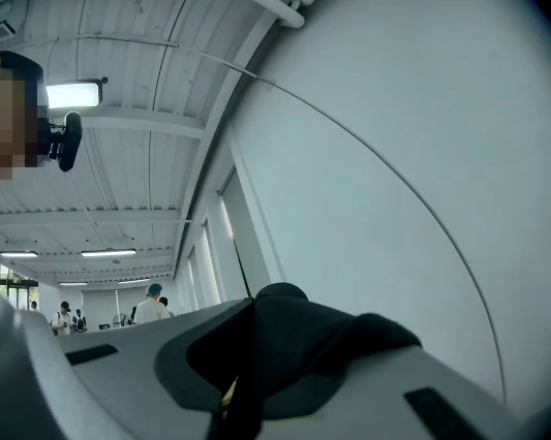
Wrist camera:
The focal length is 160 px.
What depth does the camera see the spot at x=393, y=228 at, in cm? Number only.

47.1

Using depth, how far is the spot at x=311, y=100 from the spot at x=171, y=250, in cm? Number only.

445.9

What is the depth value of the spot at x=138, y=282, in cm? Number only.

339.2

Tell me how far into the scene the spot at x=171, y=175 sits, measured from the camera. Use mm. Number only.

1797

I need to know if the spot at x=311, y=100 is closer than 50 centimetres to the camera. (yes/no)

No

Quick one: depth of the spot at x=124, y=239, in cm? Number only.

250.1

